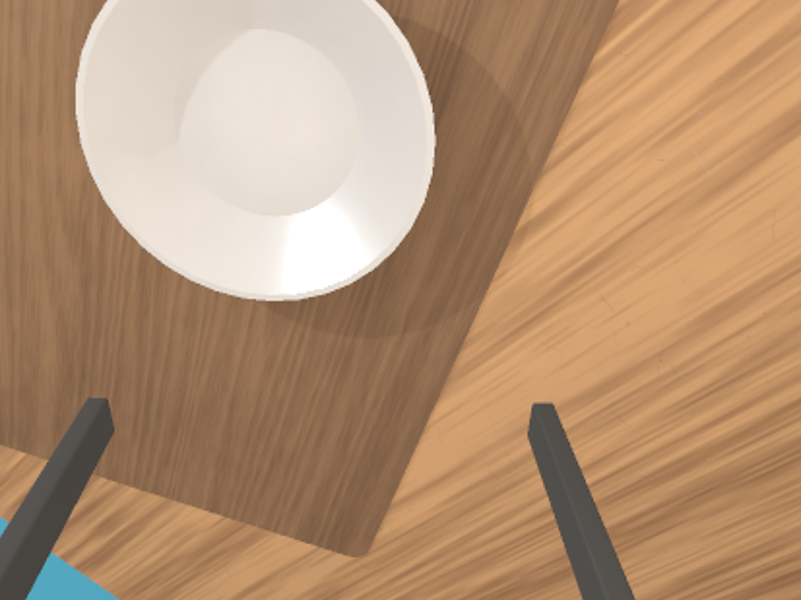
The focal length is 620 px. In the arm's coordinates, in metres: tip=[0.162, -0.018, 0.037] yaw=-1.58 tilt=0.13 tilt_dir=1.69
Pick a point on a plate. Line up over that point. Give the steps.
Plate: at (255, 119)
Where the gripper would land: (371, 236)
Error right in the image ≈ -0.050 m
Error up in the image ≈ 0.043 m
Image right, in the arm's axes = (cos(yaw), sin(yaw)) = (cos(-1.58), sin(-1.58)) = (-0.009, -1.000)
Image up, in the arm's axes = (-sin(yaw), cos(yaw)) = (1.000, -0.009)
Move = error right * image right + error up * image up = -0.050 * (-0.009, -1.000) + 0.043 * (1.000, -0.009) = (0.043, 0.050) m
Goal = tip + move = (0.162, -0.018) + (0.043, 0.050) = (0.205, 0.032) m
Distance to move = sqrt(0.043^2 + 0.050^2) = 0.066 m
Lined up already (within 0.02 m)? 0.066 >= 0.02, so no
